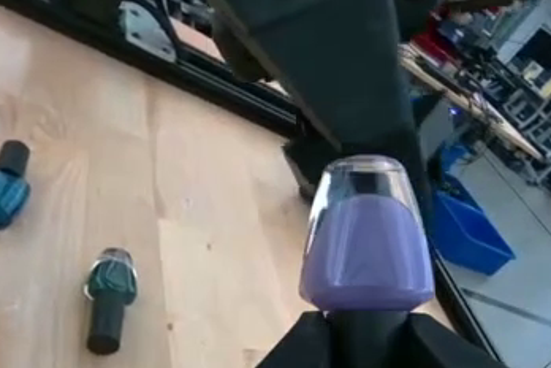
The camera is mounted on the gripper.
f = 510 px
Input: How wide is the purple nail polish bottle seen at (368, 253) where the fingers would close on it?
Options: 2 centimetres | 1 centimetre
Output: 2 centimetres
